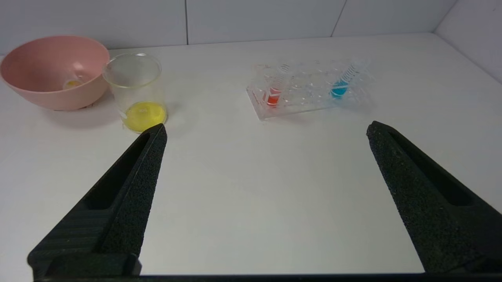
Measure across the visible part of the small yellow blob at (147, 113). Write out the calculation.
Real span ≈ 6.9 cm
Edges: (124, 123), (163, 107)
Span in pixels = sqrt((163 - 124)^2 + (123 - 107)^2) = 42 px
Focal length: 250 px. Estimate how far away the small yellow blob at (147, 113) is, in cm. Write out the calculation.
Depth = focal length * real span / span in pixels = 250 * 6.9 / 42 = 41.1 cm
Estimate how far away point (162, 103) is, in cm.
41.7
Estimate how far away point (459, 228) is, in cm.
6.6
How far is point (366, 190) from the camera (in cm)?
42.4
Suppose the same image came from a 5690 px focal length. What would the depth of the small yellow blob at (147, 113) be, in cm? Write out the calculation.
Depth = focal length * real span / span in pixels = 5690 * 6.9 / 42 = 934.8 cm
